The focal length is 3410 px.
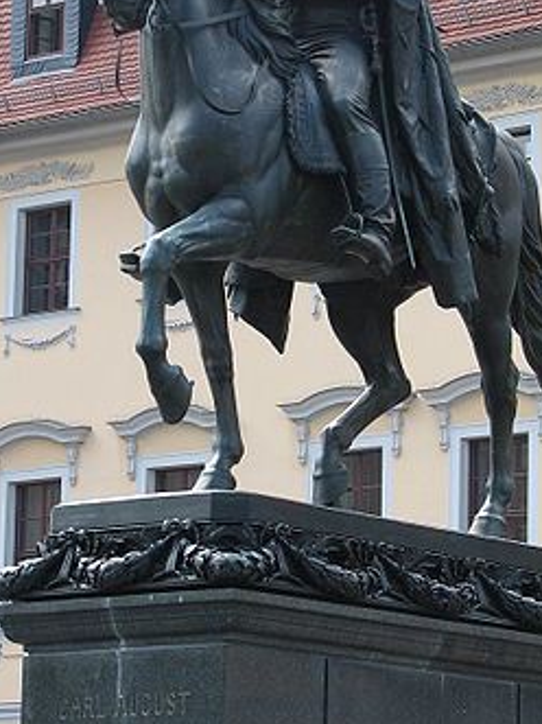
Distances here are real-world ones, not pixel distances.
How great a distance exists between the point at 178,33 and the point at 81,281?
25995 millimetres

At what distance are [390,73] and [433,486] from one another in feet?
71.8

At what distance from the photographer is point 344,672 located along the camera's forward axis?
11951 millimetres

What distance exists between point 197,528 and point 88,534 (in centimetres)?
51

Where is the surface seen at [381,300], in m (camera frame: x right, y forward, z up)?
(0.44, 13.74, 0.25)

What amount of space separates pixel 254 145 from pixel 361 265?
27.8 inches

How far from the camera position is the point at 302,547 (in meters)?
11.8

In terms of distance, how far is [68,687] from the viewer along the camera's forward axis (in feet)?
39.0

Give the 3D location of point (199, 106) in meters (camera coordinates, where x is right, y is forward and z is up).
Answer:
(-0.26, 12.61, 0.95)

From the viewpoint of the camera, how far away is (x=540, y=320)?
585 inches

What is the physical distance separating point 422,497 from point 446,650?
73.8ft

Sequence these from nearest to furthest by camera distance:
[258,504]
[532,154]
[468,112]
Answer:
1. [258,504]
2. [468,112]
3. [532,154]

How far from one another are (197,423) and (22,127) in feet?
14.8

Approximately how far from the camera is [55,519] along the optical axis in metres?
12.3

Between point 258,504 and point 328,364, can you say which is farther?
point 328,364

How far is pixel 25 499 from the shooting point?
128ft

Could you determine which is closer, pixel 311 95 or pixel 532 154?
pixel 311 95

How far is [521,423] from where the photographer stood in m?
34.6

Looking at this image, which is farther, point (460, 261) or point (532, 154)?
point (532, 154)

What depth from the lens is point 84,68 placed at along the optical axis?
39.2 meters

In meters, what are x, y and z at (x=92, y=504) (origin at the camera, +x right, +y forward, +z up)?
(-0.63, 12.08, -0.50)

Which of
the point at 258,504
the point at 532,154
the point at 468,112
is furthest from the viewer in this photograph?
the point at 532,154

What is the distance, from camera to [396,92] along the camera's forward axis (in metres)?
13.2
